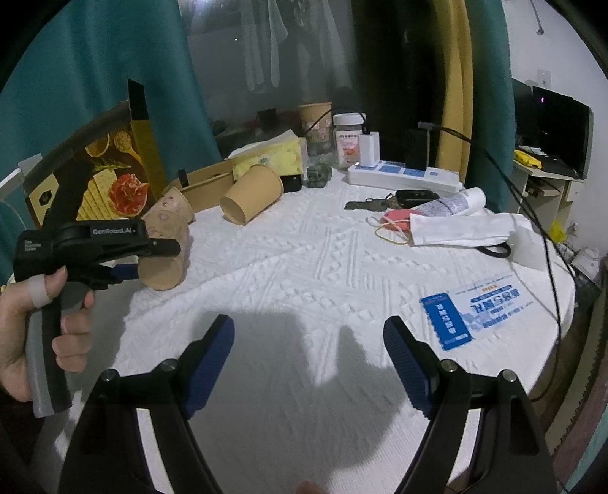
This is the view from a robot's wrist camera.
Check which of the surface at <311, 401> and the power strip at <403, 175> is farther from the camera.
It's the power strip at <403, 175>.
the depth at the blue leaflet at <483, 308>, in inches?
The camera is 6.2 inches from the blue leaflet at <483, 308>.
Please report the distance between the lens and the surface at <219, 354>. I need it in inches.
It's 3.6 inches away.
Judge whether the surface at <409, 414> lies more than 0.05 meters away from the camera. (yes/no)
Yes
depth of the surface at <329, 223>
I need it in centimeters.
29.8 centimeters.
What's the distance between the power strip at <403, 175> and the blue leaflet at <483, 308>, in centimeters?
About 24.4 centimeters, straight-line.
